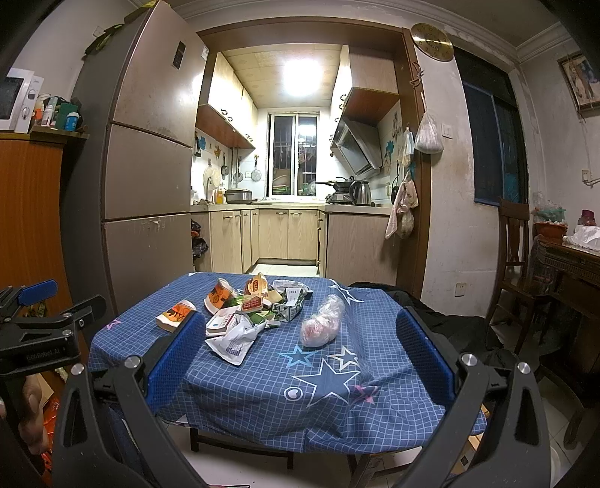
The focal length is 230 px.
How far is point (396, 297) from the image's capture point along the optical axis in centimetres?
109.7

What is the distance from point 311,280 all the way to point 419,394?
0.552 meters

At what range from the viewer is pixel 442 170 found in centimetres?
109.0

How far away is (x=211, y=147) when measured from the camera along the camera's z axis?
2.492 meters

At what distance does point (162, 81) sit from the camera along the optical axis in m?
0.648

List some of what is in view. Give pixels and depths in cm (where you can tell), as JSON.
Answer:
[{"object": "dark sideboard", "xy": [570, 262]}, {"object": "wrapper", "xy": [234, 339], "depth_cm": 38.6}, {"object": "wooden chair", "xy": [514, 255]}, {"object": "bag", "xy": [322, 320], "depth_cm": 43.0}]

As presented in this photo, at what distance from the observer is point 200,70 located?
899 mm

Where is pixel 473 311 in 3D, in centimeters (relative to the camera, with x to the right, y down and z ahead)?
(119.4, 44.6, 123.3)

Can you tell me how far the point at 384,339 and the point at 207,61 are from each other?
2.303m

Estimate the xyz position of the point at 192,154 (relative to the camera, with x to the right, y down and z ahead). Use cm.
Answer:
(-58.3, -49.2, 104.2)

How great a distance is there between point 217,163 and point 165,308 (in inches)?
105.04

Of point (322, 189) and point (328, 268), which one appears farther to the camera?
point (322, 189)

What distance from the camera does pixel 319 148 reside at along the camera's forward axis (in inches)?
126.76

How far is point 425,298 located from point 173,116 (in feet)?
5.481

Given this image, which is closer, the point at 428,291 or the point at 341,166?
the point at 428,291

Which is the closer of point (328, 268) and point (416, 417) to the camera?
point (416, 417)

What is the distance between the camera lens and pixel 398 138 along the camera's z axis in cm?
147.4

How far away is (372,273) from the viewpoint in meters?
1.512
